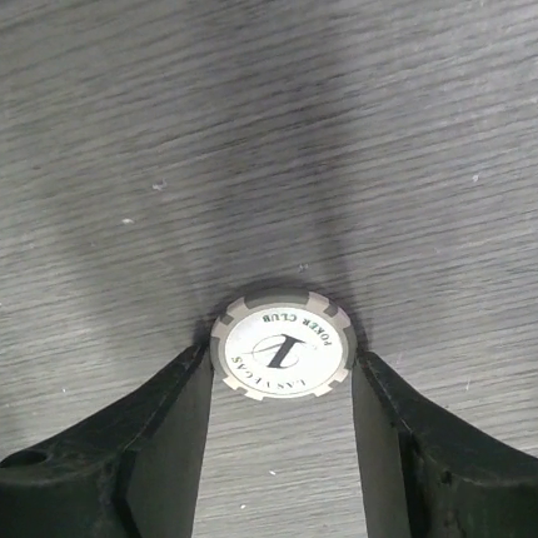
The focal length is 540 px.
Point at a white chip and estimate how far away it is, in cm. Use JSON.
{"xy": [284, 335], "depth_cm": 14.0}
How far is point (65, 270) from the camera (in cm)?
13.3
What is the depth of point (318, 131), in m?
0.112
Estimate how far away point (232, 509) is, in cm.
19.8
